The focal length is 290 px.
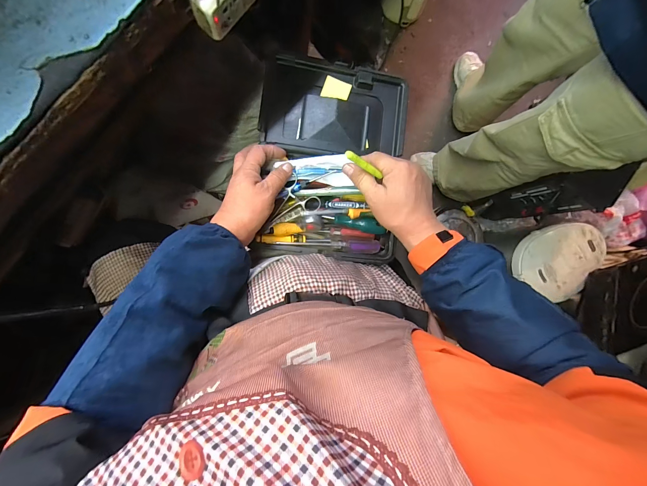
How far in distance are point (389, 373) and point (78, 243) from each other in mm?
1039

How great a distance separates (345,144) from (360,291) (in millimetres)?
255

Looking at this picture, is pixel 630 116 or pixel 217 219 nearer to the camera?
pixel 217 219

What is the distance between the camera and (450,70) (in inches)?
45.46

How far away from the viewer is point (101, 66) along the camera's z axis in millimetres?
256

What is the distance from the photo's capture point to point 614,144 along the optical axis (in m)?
0.458

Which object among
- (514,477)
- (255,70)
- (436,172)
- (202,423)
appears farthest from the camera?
(436,172)

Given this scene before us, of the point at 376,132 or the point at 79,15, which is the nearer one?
the point at 79,15

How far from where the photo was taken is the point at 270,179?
39.1cm

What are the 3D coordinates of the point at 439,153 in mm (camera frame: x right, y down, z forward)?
(423, -329, 1055)

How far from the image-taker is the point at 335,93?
488mm

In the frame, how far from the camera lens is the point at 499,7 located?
118.5 cm

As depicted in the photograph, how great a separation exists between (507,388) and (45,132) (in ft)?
1.368

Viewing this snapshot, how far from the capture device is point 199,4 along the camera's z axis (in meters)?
0.287

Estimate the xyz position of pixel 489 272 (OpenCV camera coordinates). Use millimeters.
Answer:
(190, 34, 331)

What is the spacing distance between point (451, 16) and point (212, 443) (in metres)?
1.585

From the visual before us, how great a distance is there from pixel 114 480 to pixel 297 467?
0.103 metres

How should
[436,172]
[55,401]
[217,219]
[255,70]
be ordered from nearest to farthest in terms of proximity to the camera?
1. [55,401]
2. [217,219]
3. [255,70]
4. [436,172]

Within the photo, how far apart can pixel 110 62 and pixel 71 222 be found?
806mm

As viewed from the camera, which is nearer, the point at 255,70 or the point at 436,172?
the point at 255,70

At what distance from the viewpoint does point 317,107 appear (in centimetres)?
48.0

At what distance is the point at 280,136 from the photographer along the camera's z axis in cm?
47.0

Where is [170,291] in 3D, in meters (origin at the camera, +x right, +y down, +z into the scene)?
(-0.151, 0.048, 0.284)
